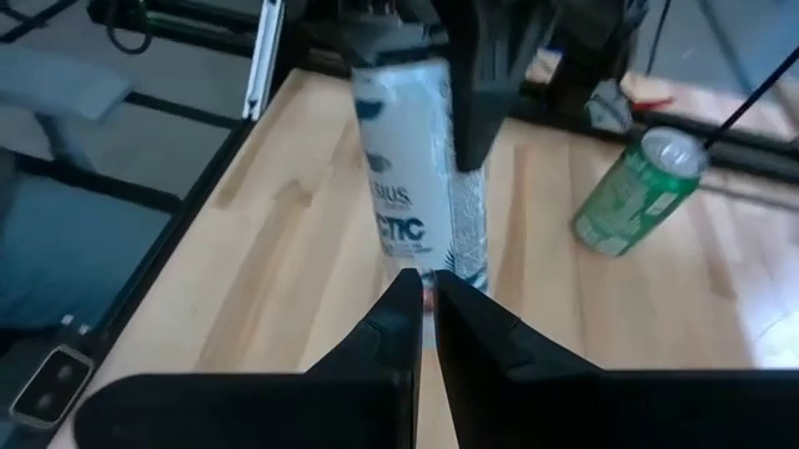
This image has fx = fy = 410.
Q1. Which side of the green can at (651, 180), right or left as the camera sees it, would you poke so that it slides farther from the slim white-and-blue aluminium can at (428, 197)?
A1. left

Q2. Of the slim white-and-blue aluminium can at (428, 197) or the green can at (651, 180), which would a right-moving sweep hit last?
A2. the green can

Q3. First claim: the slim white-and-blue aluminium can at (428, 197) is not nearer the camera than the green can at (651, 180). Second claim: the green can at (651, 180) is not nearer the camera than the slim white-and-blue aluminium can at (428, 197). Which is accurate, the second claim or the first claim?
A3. the second claim

